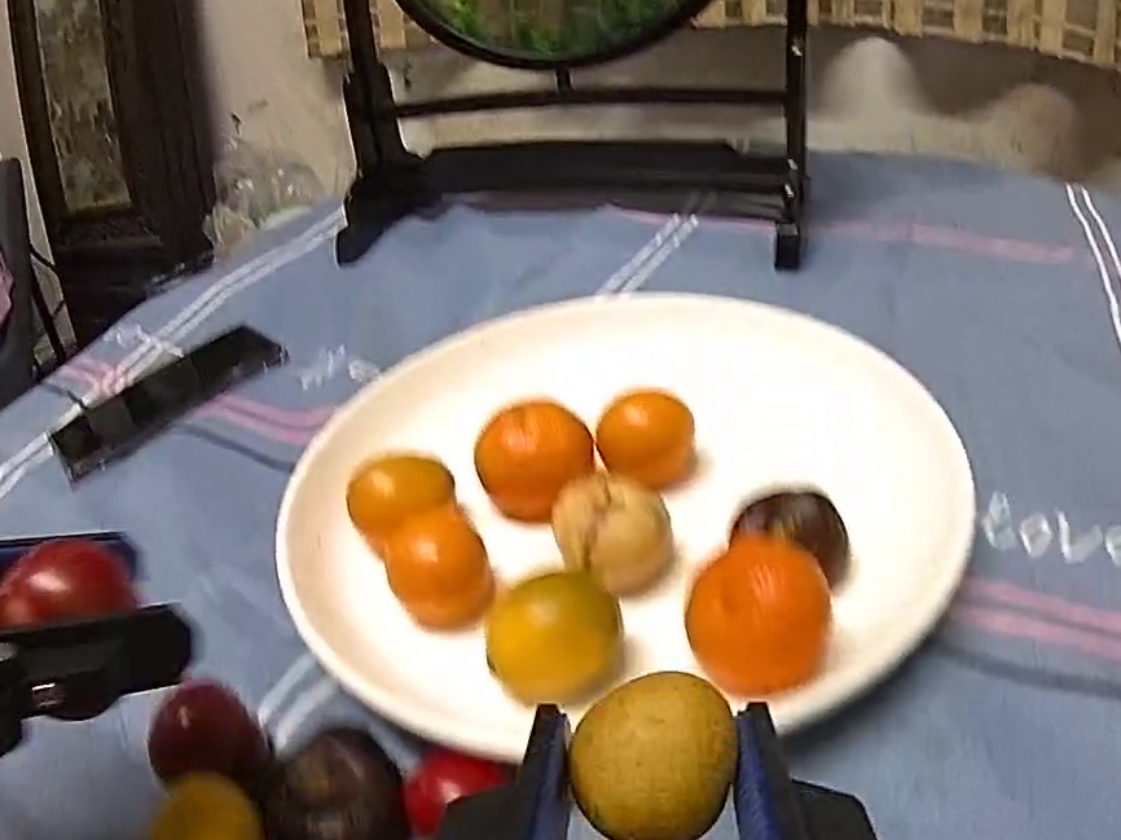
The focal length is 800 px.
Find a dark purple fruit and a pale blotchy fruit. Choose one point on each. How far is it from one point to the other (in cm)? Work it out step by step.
Dark purple fruit: pixel (800, 515), depth ≈ 26.2 cm
Pale blotchy fruit: pixel (650, 755), depth ≈ 10.5 cm
Gap across the image ≈ 6.0 cm
Depth gap = 26.2 - 10.5 = 15.7 cm
Distance = √(gap across the image² + depth gap²) = √(6.0² + 15.7²) = 16.8 cm
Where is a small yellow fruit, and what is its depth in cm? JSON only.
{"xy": [203, 836], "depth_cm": 17.7}
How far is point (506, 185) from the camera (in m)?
0.572
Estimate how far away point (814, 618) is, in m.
0.218
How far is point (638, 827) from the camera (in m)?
0.106
